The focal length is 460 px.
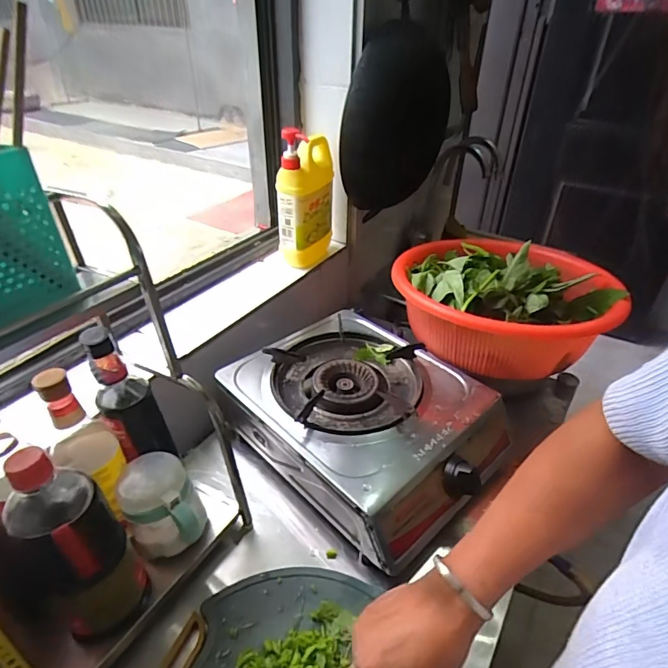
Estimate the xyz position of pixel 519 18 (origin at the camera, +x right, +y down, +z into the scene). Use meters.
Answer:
(0.917, -1.560, 2.268)

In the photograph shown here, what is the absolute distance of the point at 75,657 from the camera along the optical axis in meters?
0.486

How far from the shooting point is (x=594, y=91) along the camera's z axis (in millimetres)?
2013

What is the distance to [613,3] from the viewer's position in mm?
1797

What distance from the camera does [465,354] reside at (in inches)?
27.77

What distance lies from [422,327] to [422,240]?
59.4 cm

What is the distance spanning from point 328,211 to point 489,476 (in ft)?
1.842

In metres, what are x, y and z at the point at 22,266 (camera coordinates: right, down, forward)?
(-0.264, -0.057, 0.388)

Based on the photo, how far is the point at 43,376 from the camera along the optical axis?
0.473 metres

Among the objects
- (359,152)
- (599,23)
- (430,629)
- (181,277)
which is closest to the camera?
(430,629)

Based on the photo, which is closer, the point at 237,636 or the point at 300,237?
the point at 237,636

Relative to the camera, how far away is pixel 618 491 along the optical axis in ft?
1.157

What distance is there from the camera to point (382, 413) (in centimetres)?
65.9

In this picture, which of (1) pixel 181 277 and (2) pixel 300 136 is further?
(1) pixel 181 277

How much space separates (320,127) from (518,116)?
6.294ft

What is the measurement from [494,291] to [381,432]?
307 mm

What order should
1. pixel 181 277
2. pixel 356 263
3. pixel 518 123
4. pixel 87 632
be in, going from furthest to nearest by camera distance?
pixel 518 123 → pixel 356 263 → pixel 181 277 → pixel 87 632

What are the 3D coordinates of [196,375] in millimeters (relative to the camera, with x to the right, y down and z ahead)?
(-212, 63, 708)

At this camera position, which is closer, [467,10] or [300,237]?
[300,237]

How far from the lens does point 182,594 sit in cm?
54.5

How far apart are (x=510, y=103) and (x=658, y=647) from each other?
2.760 metres

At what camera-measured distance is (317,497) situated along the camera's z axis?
0.605 m

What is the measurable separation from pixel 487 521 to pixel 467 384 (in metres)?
0.345
